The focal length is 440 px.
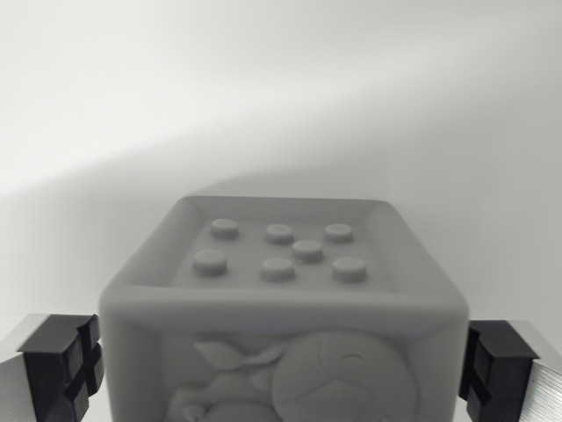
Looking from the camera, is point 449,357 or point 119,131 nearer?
point 449,357

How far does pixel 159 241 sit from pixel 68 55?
53mm

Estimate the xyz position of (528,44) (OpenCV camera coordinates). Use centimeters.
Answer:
(5.5, -3.8, 10.3)

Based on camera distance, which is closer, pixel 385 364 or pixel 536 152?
pixel 385 364

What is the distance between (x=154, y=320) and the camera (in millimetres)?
66

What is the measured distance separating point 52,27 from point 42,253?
0.184 ft

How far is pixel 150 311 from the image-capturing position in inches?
2.56

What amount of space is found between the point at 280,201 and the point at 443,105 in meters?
0.045

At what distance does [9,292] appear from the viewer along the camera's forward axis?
12.1 cm

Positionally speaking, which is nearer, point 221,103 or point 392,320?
point 392,320

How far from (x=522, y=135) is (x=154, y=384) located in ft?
0.322

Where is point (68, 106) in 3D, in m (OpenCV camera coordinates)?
(-0.052, -0.025, 0.107)

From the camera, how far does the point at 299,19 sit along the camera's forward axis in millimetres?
101

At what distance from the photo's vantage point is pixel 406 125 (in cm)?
10.8

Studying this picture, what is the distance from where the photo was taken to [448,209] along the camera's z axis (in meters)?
0.114

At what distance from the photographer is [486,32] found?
102mm

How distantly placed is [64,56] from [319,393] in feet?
0.301

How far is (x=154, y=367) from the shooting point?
2.70 inches

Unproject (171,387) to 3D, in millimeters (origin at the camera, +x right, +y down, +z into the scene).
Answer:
(-18, 28, 71)

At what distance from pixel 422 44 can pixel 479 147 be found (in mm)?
28

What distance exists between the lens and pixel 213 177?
111 mm
